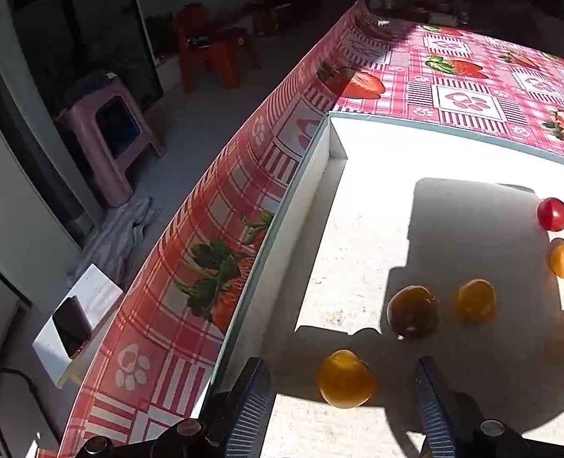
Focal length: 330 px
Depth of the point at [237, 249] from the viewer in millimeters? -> About 169 mm.
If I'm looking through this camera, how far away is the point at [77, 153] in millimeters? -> Its depth is about 1016 mm.
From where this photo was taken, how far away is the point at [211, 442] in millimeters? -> About 68 mm from the camera.
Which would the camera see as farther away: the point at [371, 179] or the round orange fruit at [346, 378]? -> the point at [371, 179]
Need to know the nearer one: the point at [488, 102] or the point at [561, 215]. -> That's the point at [561, 215].
